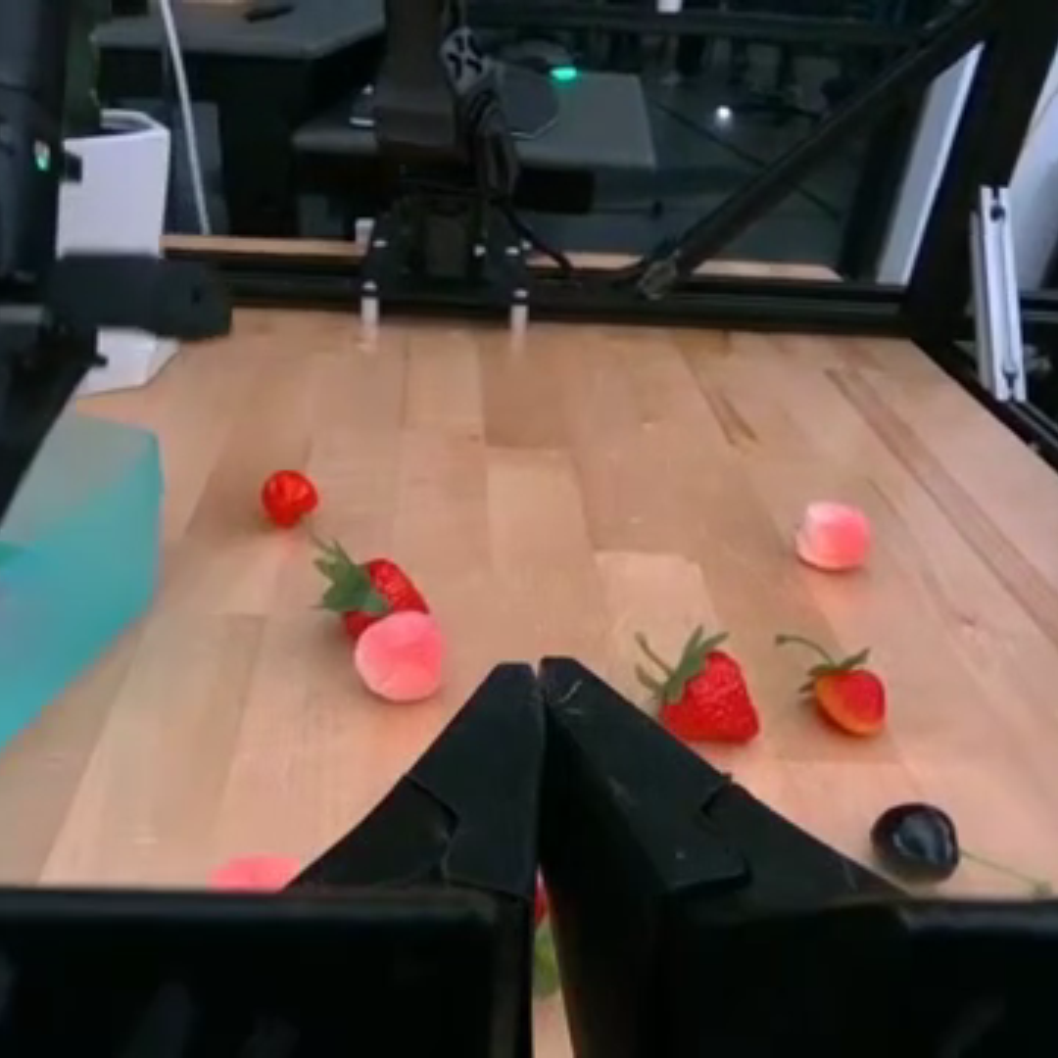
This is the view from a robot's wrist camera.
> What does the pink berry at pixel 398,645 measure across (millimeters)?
approximately 32 mm
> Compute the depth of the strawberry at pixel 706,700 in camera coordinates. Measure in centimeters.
approximately 33.0 cm
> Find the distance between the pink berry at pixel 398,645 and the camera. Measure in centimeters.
approximately 34.4 cm
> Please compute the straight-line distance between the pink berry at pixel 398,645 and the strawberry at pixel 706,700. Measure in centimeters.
approximately 11.0 cm
